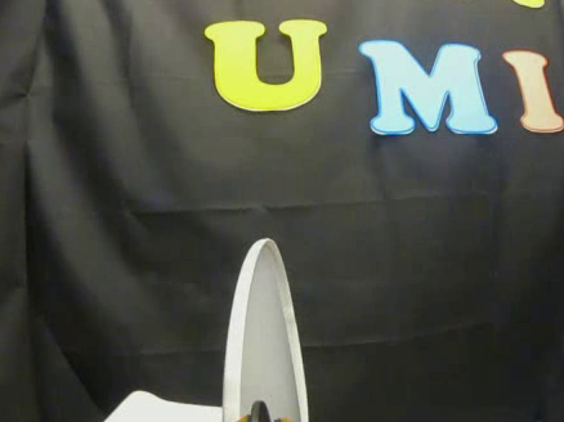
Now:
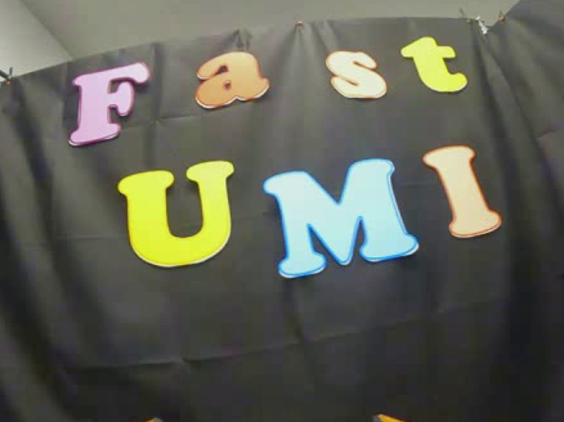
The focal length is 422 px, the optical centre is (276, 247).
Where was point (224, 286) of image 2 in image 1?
[311, 136]
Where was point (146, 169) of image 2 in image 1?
[235, 18]
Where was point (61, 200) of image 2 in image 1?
[139, 41]
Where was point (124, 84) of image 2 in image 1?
out of view
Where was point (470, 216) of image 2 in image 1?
[539, 114]
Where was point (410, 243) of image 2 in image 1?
[490, 124]
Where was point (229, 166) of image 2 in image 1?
[323, 26]
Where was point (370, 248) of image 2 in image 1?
[455, 121]
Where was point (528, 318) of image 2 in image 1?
out of view
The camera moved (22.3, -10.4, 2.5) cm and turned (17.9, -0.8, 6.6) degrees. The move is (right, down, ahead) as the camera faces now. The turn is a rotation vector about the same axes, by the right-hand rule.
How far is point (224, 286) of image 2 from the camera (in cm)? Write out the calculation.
In image 1: (311, 136)
Lens distortion: too large to triangulate
Estimated depth ≈ 108.6 cm
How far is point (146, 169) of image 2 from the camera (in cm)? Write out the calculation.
In image 1: (235, 18)
Lens distortion: too large to triangulate
Estimated depth ≈ 120.1 cm
